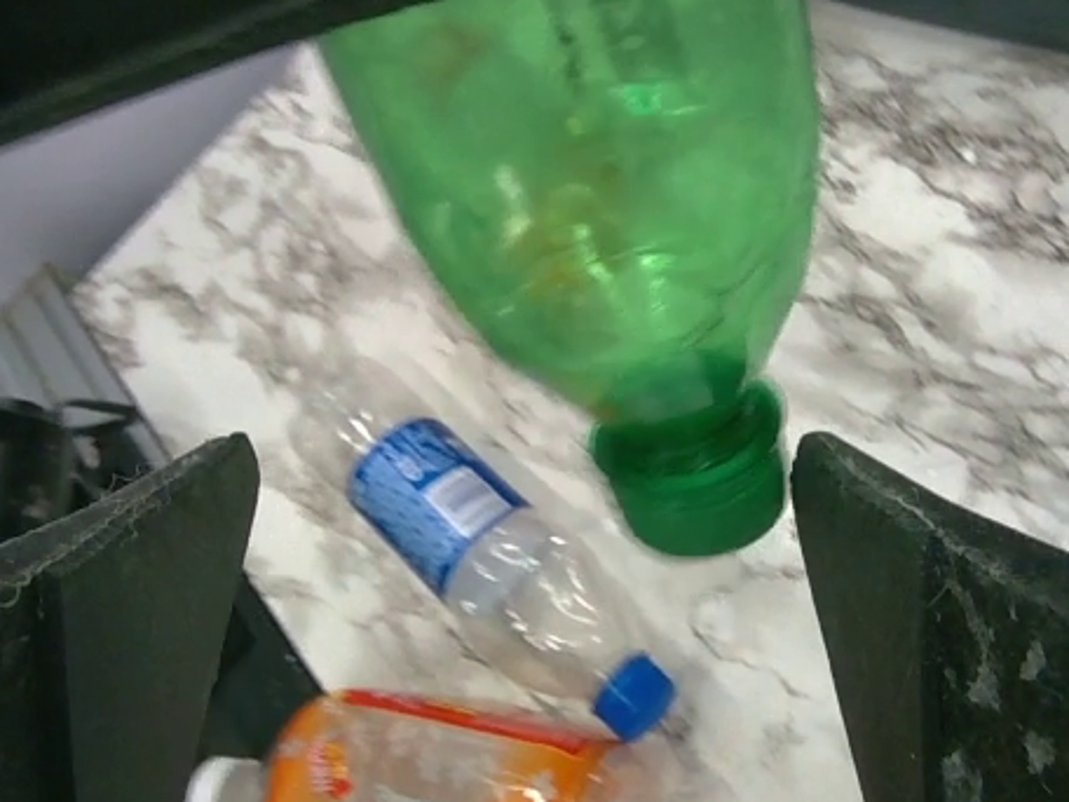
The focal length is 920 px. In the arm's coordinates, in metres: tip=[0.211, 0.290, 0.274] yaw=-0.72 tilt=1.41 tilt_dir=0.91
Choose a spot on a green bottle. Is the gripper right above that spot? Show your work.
Green bottle: at (587, 130)
Where the gripper would land: (801, 699)
Offset right in the image ≈ 0.031 m (measured in the arm's xy plane; from this camera angle, the point appears left of the landing spot)
Offset up in the image ≈ 0.016 m
Image right, in the arm's axes = (cos(yaw), sin(yaw)) = (cos(-0.72), sin(-0.72)) = (0.752, -0.659)
Image up, in the arm's axes = (-sin(yaw), cos(yaw)) = (0.659, 0.752)
Move = offset right × image right + offset up × image up = 0.031 × (0.752, -0.659) + 0.016 × (0.659, 0.752) = (0.034, -0.008) m
Goal = tip + move = (0.211, 0.290) + (0.034, -0.008) = (0.245, 0.282) m
Length of the move = √(0.034² + (-0.008)²) = 0.035 m
Lined up (within 0.02 m)? 0.035 ≥ 0.02, so no
